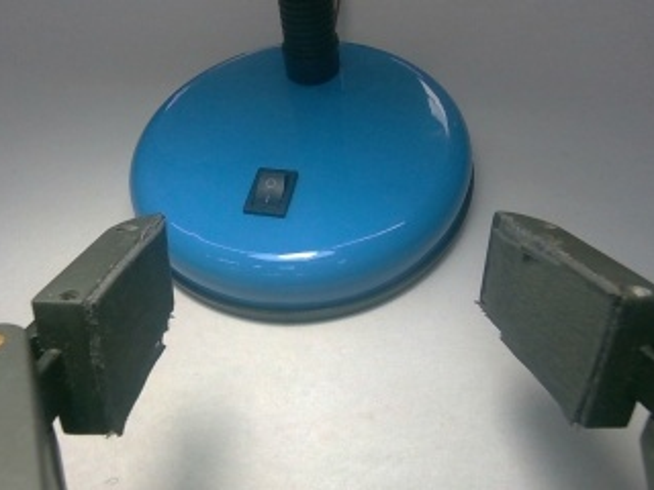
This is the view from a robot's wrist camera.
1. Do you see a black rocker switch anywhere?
yes
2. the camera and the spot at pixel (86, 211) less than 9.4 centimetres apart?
no
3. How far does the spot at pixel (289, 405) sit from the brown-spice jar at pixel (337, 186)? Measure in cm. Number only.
not in frame
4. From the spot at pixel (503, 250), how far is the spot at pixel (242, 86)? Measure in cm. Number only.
14.3
